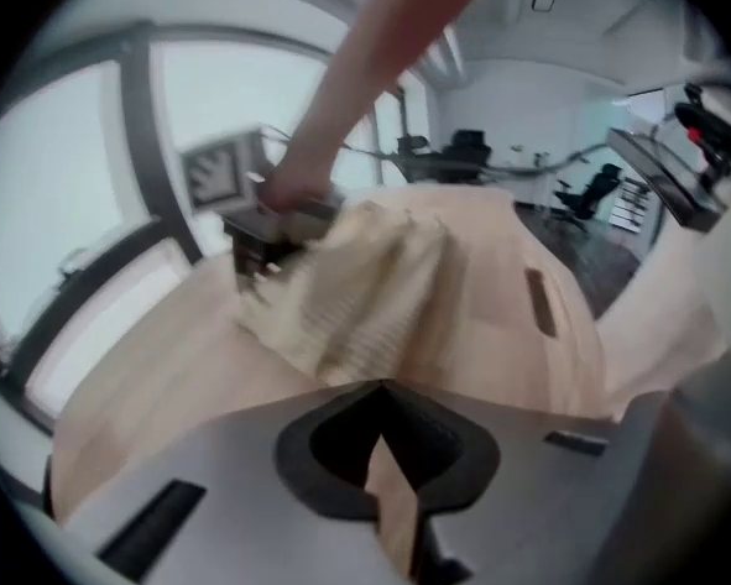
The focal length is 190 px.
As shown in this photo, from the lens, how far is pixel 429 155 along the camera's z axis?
1.395 metres

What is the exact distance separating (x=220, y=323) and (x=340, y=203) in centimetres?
23.5

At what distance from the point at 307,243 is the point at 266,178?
81 mm

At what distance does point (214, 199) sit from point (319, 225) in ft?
0.343

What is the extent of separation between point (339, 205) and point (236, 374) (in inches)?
8.21

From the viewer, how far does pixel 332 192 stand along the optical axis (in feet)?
0.630

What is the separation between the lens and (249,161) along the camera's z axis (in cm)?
12.0

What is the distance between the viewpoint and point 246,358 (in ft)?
0.575

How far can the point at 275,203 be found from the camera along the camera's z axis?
0.162 metres

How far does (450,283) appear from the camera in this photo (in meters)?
0.200

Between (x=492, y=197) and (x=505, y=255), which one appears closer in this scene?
(x=505, y=255)

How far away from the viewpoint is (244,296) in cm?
20.9

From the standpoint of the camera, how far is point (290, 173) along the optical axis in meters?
0.155

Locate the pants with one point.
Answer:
(379, 308)

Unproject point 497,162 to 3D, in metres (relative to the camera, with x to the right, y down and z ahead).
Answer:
(2.117, -2.130, 2.219)

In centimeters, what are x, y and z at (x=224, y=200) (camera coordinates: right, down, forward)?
(-12.3, -7.9, 13.2)

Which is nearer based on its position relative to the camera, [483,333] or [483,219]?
[483,333]

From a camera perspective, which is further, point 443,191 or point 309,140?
point 443,191
